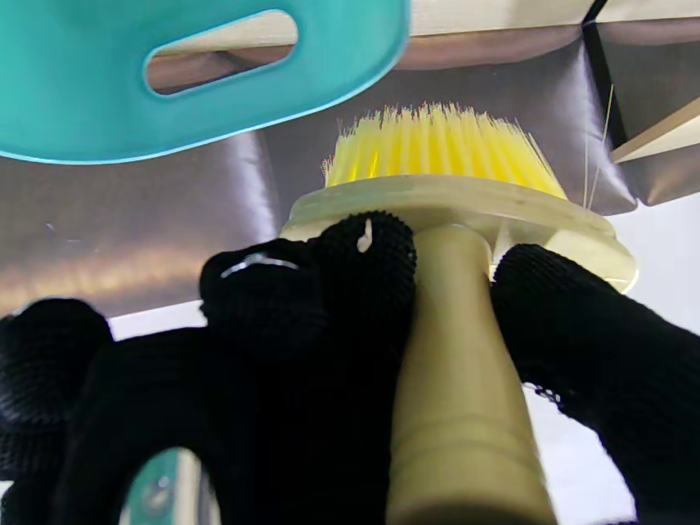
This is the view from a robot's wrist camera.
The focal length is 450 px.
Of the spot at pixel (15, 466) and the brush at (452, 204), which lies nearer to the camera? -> spot at pixel (15, 466)
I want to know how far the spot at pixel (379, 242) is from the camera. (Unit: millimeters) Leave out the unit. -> 74
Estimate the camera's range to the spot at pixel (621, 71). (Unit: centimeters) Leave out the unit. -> 52.9
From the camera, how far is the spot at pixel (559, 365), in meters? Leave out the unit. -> 0.075
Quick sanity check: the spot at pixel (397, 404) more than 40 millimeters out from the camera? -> Yes.
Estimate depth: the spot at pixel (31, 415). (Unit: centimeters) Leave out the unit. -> 6.3
